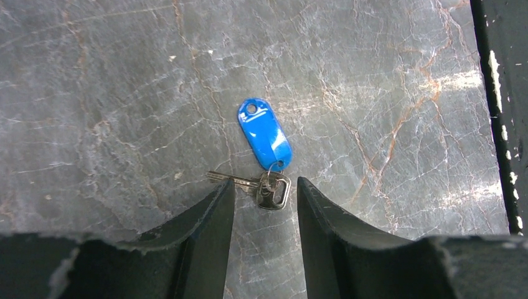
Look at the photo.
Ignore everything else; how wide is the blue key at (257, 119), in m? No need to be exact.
Maybe 0.02m.
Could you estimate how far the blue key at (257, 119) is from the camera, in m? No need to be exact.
0.17m, roughly.
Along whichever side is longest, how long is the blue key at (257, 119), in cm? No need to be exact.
Probably 5cm.
